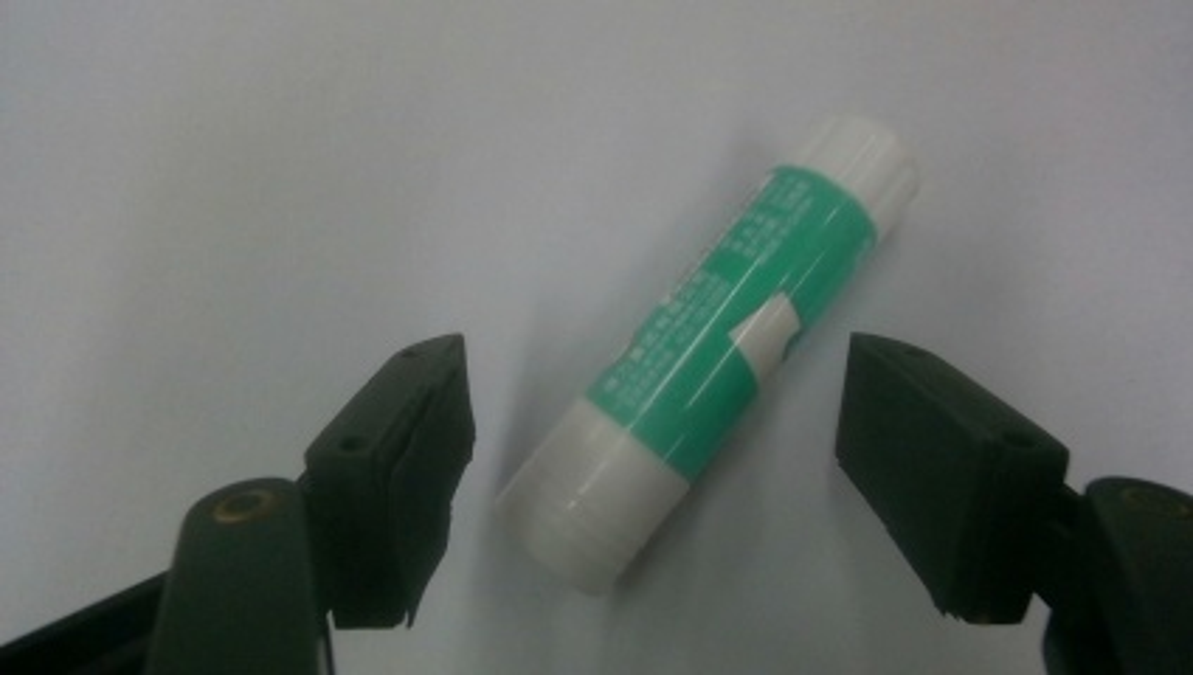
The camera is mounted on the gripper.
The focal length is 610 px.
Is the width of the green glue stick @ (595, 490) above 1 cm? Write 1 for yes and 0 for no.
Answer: 1
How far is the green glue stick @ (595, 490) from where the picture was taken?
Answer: 10.3 cm
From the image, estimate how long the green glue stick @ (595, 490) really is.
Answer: 9.9 cm
